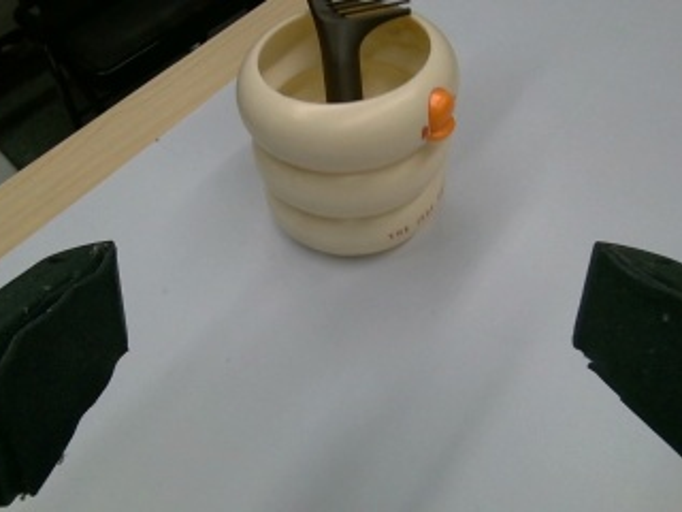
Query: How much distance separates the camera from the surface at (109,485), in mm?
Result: Around 200 mm.
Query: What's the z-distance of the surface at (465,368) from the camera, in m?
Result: Around 0.221 m.
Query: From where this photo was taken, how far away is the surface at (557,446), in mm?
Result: Around 198 mm.
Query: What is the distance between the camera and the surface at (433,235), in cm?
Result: Around 26.6 cm.
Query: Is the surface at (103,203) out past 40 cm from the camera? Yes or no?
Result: No.
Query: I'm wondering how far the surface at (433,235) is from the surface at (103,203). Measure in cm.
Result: Around 21.7 cm.
